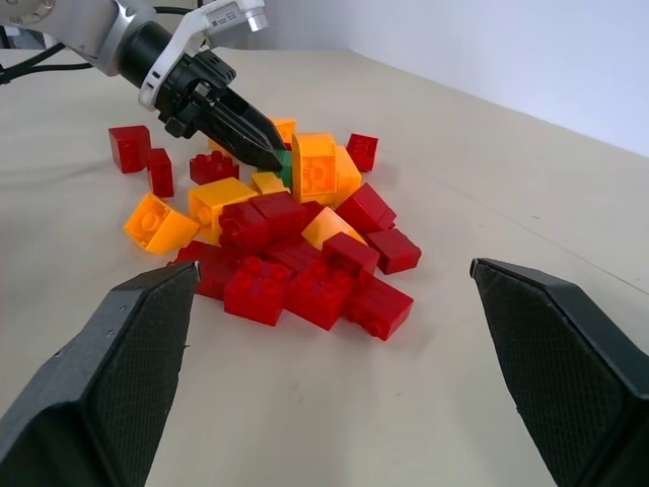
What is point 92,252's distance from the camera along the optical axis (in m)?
0.252

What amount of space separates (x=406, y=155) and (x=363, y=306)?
0.276 meters

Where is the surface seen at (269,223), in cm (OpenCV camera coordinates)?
(-3.3, -1.1, 26.1)

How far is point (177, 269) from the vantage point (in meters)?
0.089

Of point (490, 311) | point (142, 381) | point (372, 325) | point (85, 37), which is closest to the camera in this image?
point (142, 381)

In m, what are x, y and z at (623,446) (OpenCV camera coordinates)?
(0.044, 0.030, 0.058)

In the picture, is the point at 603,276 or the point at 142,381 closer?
the point at 142,381

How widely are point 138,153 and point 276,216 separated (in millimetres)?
158

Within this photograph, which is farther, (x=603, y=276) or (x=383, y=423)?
(x=603, y=276)

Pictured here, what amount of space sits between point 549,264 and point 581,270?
25 millimetres

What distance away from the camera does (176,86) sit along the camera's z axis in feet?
0.933

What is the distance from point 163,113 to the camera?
30.1 centimetres

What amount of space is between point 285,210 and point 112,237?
0.117 meters

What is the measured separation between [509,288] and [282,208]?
0.656 feet

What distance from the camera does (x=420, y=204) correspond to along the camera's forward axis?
1.198ft

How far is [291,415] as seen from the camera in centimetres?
18.3

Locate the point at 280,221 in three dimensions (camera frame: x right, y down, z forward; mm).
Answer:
(-26, -13, 265)

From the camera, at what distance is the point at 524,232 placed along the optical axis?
0.345m

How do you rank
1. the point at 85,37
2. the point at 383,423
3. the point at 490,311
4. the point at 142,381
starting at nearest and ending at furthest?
the point at 142,381, the point at 490,311, the point at 383,423, the point at 85,37

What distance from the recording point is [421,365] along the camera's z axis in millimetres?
216

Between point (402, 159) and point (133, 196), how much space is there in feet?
0.907

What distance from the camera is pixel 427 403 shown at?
197 millimetres

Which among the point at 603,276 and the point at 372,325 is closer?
the point at 372,325
